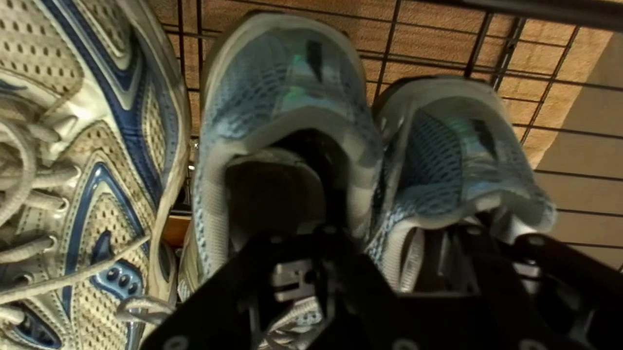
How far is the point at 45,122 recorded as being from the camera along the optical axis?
150 mm

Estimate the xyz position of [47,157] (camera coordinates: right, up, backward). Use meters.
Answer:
(-0.113, 0.008, -0.152)

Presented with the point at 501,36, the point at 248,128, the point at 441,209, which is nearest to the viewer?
the point at 248,128

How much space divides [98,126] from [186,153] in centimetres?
5.2

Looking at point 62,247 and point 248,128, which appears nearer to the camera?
point 248,128

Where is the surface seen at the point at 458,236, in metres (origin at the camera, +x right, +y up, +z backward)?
(0.050, -0.021, -0.125)

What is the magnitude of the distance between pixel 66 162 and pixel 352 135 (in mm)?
126

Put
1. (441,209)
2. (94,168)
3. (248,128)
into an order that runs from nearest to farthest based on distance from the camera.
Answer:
(248,128)
(441,209)
(94,168)

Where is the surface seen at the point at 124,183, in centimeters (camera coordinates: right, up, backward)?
(-9.1, -0.3, -17.1)

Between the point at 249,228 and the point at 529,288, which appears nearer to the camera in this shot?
the point at 529,288

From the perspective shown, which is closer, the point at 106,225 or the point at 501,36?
the point at 106,225

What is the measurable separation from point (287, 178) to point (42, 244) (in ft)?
0.362

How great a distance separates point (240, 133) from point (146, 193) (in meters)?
0.095

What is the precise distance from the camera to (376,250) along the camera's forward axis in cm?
15.3

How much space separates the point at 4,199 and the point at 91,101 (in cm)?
5.0

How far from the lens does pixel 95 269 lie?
0.545 ft

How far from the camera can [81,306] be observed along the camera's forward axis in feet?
0.560

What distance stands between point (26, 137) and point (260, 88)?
9.7 centimetres

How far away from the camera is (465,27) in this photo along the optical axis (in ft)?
1.642

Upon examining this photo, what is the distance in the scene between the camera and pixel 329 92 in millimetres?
125

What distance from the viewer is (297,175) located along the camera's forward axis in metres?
0.178

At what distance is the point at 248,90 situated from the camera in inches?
4.77

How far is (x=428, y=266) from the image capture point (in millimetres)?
151
